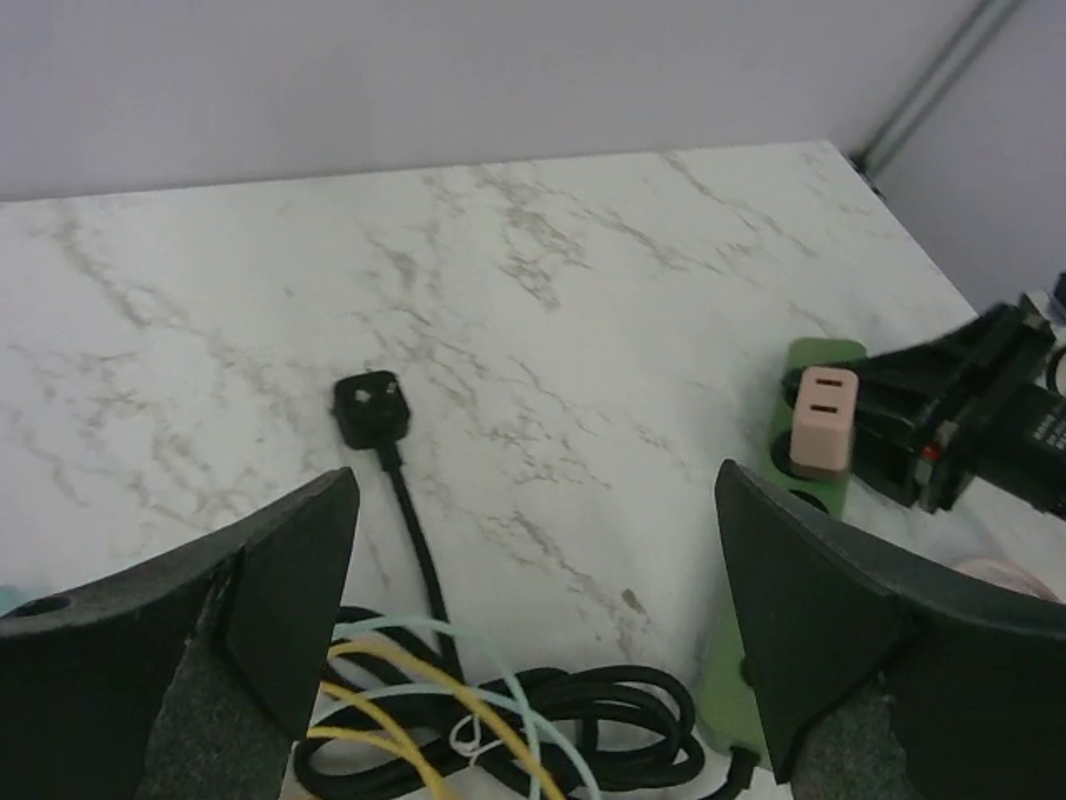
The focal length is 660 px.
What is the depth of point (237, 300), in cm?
36.1
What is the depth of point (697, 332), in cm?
43.9
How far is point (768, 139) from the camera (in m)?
0.586
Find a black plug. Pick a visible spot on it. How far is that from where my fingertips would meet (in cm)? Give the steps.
Where the fingertips would meet: pixel (535, 484), depth ≈ 14.9 cm
Black plug: pixel (372, 412), depth ≈ 32.3 cm
Forward = object depth − fingertip depth = 32.3 − 14.9 = 17.4 cm
Right of the fingertips ≈ -8.2 cm
Down from the fingertips ≈ -1.4 cm
Total distance = √(forward² + right² + down²) = √(17.4² + (-8.2)² + (-1.4)²) = 19.3 cm
